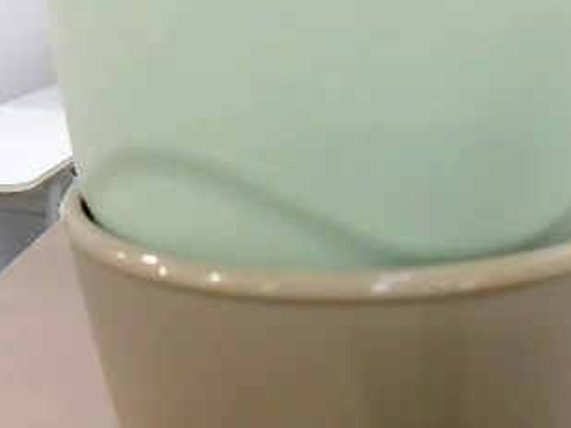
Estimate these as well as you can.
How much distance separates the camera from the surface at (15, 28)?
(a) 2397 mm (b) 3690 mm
a
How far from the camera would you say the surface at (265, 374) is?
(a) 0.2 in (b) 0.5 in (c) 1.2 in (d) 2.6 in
d
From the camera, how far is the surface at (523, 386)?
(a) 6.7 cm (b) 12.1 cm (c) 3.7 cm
a
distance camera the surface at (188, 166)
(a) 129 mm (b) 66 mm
b
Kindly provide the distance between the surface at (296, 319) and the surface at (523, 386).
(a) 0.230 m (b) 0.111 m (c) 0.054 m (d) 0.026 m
d
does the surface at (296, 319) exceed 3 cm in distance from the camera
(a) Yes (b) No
a
